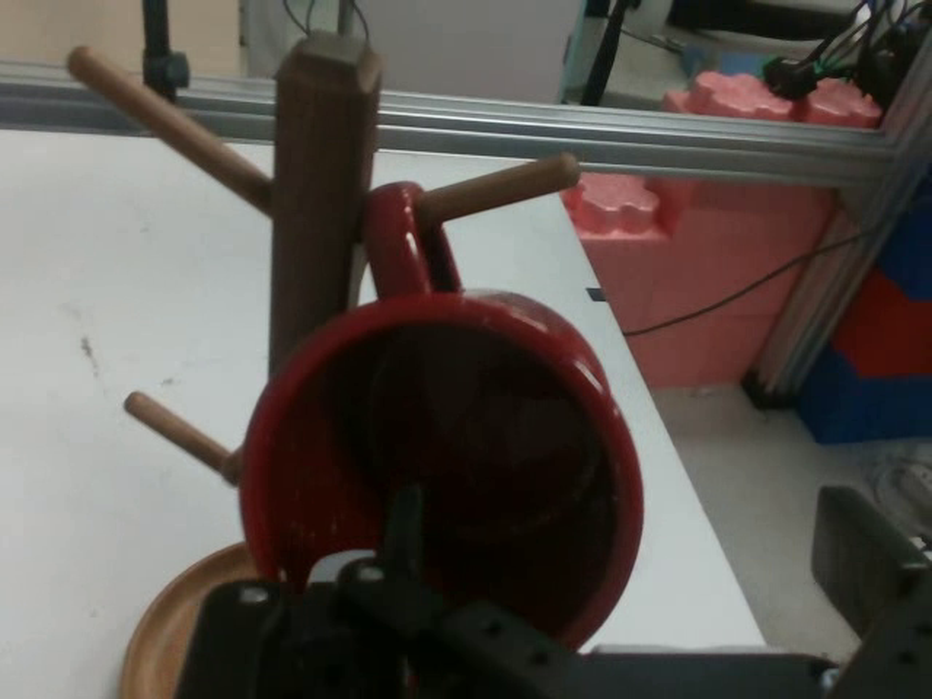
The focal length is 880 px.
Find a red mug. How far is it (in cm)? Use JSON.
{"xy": [441, 386], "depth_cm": 27.6}
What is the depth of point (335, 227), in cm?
22.8
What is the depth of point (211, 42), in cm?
98.7
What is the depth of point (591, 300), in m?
0.689
